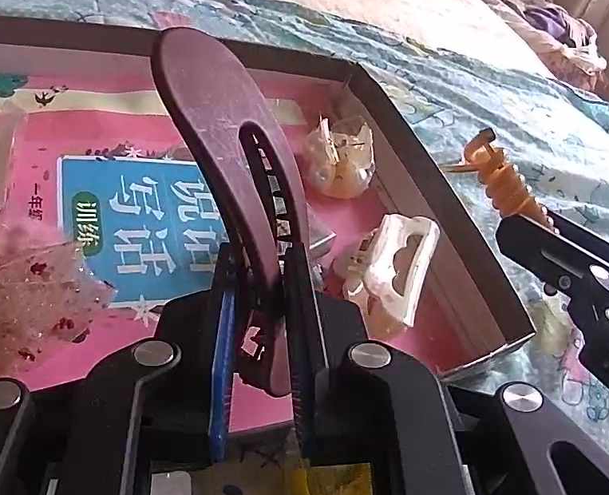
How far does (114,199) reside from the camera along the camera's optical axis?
21.7cm

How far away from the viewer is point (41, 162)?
0.694 feet

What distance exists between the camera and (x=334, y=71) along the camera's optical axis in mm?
327

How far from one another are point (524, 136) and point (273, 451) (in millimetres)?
401

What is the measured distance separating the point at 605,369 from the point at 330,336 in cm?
9.4

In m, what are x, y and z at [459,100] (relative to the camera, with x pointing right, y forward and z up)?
(0.151, 0.440, 0.134)

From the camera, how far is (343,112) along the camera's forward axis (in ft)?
1.116

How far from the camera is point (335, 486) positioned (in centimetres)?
16.4

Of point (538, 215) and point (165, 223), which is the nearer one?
point (538, 215)

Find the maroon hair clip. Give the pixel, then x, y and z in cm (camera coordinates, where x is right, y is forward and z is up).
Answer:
(217, 121), at (-1.8, 9.7, 2.6)

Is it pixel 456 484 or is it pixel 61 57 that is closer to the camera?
pixel 456 484

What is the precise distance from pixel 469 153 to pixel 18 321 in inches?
7.03

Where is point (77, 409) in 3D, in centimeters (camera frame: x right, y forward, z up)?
(-3.3, 6.6, -2.6)

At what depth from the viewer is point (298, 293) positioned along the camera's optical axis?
101 millimetres

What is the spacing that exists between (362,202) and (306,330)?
209mm

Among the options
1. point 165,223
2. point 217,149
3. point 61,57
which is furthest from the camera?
point 61,57

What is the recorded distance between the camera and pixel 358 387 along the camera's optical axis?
8.2cm

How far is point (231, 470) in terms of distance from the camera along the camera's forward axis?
16.8 centimetres
